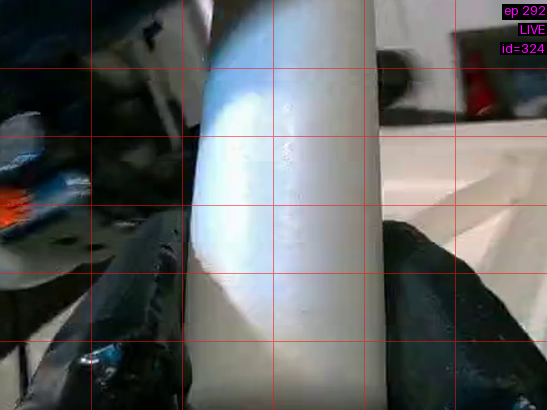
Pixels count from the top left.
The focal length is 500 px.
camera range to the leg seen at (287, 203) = 8.8 centimeters
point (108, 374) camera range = 6.4 centimeters
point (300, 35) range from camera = 10.0 centimeters
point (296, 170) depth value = 8.9 centimeters
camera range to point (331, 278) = 8.9 centimeters
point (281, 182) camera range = 8.9 centimeters
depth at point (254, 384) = 8.0 centimeters
